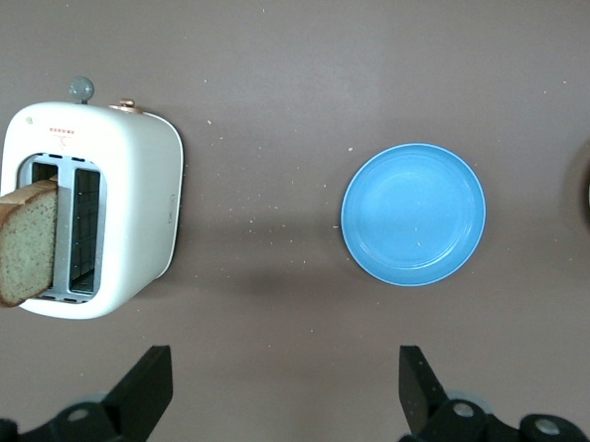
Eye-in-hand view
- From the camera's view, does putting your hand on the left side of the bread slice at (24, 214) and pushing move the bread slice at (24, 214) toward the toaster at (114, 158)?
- yes
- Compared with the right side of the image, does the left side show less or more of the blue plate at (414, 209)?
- less
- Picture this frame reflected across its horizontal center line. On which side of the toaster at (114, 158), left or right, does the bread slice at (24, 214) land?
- left
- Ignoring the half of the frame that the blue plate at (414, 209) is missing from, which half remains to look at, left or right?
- right
